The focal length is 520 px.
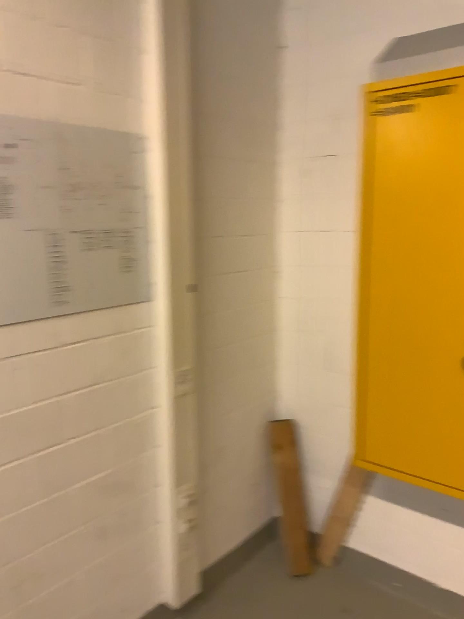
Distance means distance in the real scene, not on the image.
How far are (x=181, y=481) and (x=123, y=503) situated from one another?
30 centimetres

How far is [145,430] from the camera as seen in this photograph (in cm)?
184

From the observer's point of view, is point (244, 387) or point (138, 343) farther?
point (244, 387)

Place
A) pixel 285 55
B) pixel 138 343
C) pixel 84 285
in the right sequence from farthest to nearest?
pixel 285 55 > pixel 138 343 > pixel 84 285

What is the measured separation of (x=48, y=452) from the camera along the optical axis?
1560mm

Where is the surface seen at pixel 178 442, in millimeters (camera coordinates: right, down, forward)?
(-205, 548, 2021)

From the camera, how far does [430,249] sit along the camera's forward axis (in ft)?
5.12

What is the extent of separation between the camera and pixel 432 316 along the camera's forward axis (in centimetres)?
158

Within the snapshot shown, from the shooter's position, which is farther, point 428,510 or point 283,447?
point 283,447

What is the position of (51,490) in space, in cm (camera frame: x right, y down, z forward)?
(-55, 58, 158)

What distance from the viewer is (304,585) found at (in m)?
2.21

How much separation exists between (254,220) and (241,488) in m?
1.25

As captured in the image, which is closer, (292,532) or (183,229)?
(183,229)

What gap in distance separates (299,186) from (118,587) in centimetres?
169

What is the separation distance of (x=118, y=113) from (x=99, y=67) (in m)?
0.14

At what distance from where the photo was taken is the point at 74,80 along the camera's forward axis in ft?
4.96

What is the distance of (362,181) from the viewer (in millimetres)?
1655

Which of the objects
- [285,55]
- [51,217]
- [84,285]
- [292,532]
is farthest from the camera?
[292,532]

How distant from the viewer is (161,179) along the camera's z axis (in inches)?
68.6

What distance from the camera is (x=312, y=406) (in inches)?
89.4

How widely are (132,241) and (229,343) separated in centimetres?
73

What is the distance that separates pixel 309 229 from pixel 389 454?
37.0 inches

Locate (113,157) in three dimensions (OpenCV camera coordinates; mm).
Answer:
(-375, -465, 1646)
